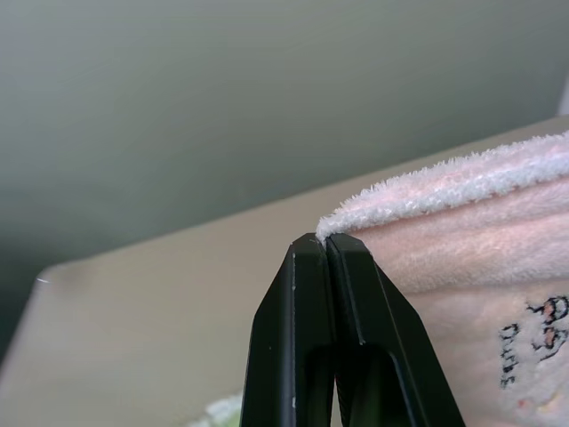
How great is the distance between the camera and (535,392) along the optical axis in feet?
0.417

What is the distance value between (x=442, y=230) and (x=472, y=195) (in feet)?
0.043

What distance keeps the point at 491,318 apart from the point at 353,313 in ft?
0.256

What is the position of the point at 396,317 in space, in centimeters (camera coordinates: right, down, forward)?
(2.1, 1.9, 6.6)

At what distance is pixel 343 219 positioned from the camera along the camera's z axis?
0.316ft

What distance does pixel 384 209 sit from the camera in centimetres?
9.7

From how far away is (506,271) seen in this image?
10.5 cm

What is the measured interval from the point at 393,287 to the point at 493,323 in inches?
2.73

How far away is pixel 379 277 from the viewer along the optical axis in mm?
73

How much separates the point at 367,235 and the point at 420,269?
0.021m

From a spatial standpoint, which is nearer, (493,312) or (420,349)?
(420,349)

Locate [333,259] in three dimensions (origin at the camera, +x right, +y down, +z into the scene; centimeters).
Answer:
(1.1, 1.0, 7.9)

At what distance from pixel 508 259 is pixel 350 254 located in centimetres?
5.7

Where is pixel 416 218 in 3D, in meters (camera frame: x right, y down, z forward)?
(0.037, 0.001, 0.100)

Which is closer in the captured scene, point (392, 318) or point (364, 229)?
point (392, 318)

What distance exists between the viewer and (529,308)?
0.377ft

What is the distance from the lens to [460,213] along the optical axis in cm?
10.0

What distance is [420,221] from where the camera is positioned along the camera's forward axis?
0.329 ft

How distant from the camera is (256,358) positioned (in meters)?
0.061

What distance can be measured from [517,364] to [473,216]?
65 mm
